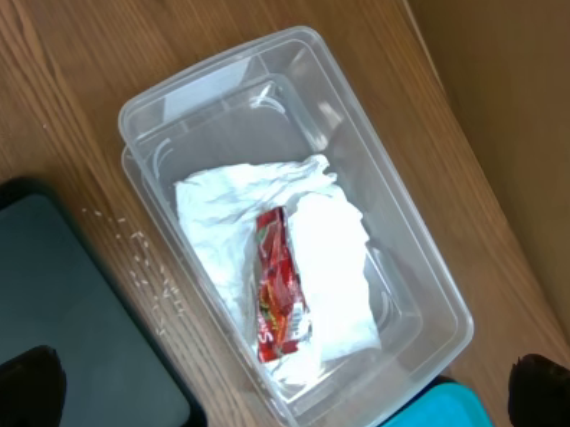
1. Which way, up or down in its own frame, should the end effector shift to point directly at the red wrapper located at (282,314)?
down
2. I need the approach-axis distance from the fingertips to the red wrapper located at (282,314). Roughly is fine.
about 0.26 meters
